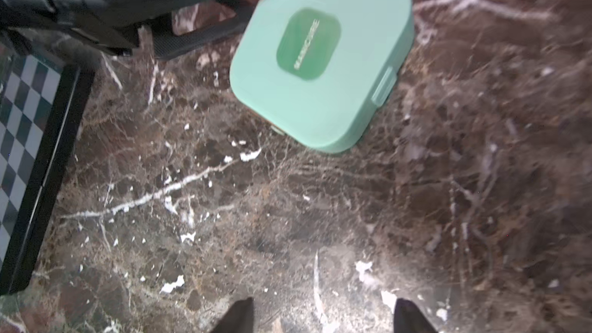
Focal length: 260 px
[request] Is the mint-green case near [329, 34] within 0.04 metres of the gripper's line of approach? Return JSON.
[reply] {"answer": false}
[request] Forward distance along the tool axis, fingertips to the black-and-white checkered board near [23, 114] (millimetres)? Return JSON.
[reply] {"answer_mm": 240}
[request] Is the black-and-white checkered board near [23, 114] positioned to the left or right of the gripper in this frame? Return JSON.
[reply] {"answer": "left"}
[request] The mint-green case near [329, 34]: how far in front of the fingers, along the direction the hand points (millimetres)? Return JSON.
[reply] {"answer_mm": 107}
